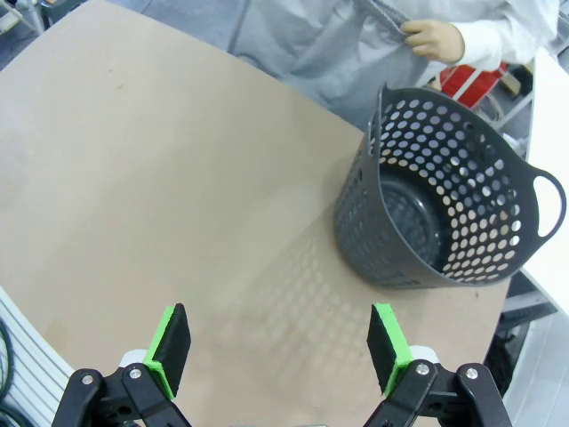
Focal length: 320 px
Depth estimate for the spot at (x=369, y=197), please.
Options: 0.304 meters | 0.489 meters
0.304 meters
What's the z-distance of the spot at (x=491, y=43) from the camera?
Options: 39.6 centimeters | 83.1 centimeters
39.6 centimeters
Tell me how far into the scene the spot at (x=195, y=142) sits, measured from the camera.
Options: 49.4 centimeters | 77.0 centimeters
49.4 centimeters
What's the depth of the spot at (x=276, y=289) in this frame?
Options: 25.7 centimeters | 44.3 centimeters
44.3 centimeters
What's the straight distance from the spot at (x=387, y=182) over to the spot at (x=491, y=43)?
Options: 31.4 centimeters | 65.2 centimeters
31.4 centimeters
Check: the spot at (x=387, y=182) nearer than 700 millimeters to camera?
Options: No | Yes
Yes
